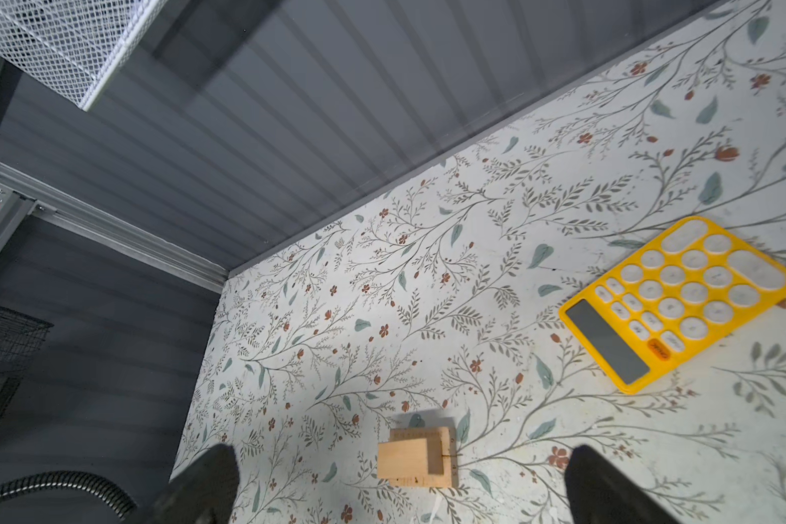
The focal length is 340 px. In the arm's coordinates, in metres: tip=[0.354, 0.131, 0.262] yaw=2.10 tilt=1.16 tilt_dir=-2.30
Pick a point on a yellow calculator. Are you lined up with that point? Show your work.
Yellow calculator: at (698, 283)
Where the gripper would land if it went straight down: (585, 492)
Offset right in the image ≈ 0.124 m
Offset up in the image ≈ 0.127 m
Image right, in the arm's axes = (cos(yaw), sin(yaw)) = (cos(2.10), sin(2.10)) = (-0.505, 0.863)
Image up, in the arm's axes = (-sin(yaw), cos(yaw)) = (-0.863, -0.505)
Move = offset right · image right + offset up · image up = 0.124 · (-0.505, 0.863) + 0.127 · (-0.863, -0.505) = (-0.172, 0.043) m
Target = tip + move = (0.354, 0.131) + (-0.172, 0.043) = (0.182, 0.174) m
Distance to move = √((-0.172)² + 0.043²) = 0.177 m
Lined up (within 0.02 m)? 0.177 ≥ 0.02, so no
